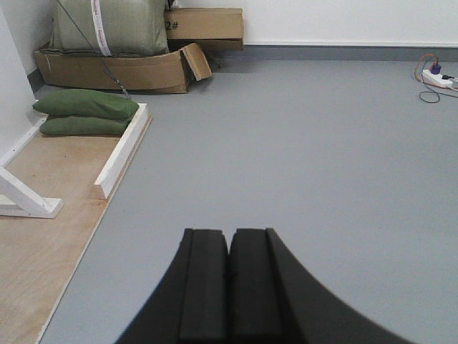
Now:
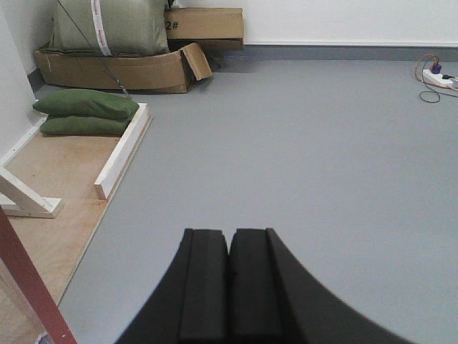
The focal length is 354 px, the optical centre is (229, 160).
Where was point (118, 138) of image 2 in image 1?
[118, 138]
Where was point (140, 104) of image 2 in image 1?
[140, 105]
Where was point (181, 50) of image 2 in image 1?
[181, 50]
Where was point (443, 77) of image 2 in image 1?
[442, 77]
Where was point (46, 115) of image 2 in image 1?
[46, 115]
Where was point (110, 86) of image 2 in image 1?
[110, 86]
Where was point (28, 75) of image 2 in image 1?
[28, 75]
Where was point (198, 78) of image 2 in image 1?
[198, 78]
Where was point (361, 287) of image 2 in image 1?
[362, 286]
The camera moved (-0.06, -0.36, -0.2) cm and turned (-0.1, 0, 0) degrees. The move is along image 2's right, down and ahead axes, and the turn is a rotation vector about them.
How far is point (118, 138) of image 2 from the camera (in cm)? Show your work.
Same point in image 1: (118, 138)
Lens distortion: small
Corrected for the turn = (118, 138) rotated by (0.1, 0, 0) degrees = (118, 137)
Disparity in y = 137 − 138 = -1 px, too small to triangulate
Depth ≈ 178.6 cm
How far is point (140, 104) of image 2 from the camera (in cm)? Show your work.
Same point in image 1: (140, 105)
Lens distortion: small
Corrected for the turn = (140, 105) rotated by (0.1, 0, 0) degrees = (140, 104)
Disparity in x = 140 − 140 = 0 px, too small to triangulate
Depth ≈ 188.1 cm
